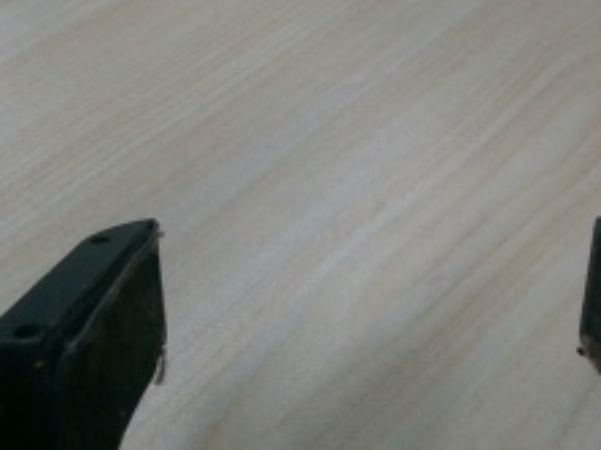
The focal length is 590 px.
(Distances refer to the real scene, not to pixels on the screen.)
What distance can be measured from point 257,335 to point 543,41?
0.13 metres

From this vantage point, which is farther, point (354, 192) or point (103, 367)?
point (354, 192)

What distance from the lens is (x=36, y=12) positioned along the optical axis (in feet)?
0.60

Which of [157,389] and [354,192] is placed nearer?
[157,389]

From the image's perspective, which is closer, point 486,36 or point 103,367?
point 103,367

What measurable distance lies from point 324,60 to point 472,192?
0.06 m

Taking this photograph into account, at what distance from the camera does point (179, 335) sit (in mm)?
134

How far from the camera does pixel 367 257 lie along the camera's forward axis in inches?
5.65

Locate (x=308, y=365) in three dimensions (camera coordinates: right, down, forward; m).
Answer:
(0.002, 0.031, 0.131)

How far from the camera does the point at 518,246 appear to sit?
0.476ft

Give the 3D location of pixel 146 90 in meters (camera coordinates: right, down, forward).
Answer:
(-0.044, -0.038, 0.168)

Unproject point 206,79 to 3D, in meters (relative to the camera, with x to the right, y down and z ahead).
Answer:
(-0.027, -0.042, 0.171)

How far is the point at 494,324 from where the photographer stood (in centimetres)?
13.5

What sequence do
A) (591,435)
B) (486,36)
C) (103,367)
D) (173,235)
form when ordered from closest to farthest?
(103,367) → (591,435) → (173,235) → (486,36)

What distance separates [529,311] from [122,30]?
141 millimetres

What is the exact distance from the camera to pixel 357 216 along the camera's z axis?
0.15m

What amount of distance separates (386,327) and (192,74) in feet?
0.30

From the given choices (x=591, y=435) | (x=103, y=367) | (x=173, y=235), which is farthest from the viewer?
(x=173, y=235)

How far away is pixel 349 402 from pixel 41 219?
0.09 meters

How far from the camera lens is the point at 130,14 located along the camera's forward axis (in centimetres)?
18.3

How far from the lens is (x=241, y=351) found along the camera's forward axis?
132 mm

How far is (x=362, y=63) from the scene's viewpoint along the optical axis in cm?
17.4

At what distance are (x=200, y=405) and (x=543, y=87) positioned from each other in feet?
0.43
